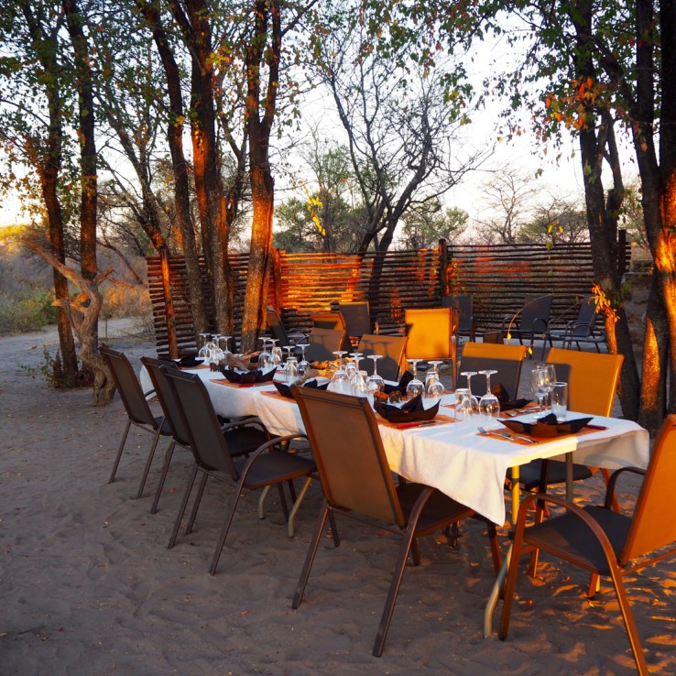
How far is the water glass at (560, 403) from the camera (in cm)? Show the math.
Opposite edges: (559, 381), (558, 421)
True span ≈ 18.5 cm
Span in the image = √((559 − 558)² + (421 − 381)²) = 40 px
Focal length ≈ 720 px
Depth = focal length × true span ÷ span in the image = 720 × 18.5 ÷ 40 = 333.0 cm
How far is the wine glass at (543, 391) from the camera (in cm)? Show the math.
Opposite edges: (540, 364), (543, 413)
True span ≈ 24.0 cm
Span in the image = √((543 − 540)² + (413 − 364)²) = 49 px
Depth = focal length × true span ÷ span in the image = 720 × 24.0 ÷ 49 = 352.7 cm
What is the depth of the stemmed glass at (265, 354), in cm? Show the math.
Opposite edges: (265, 336), (266, 368)
True span ≈ 23.4 cm
Span in the image = √((266 − 265)² + (368 − 336)²) = 32 px
Depth = focal length × true span ÷ span in the image = 720 × 23.4 ÷ 32 = 526.5 cm
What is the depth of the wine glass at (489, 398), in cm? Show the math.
Opposite edges: (489, 369), (489, 417)
True span ≈ 23.8 cm
Span in the image = 417 − 369 = 48 px
Depth = focal length × true span ÷ span in the image = 720 × 23.8 ÷ 48 = 357.0 cm
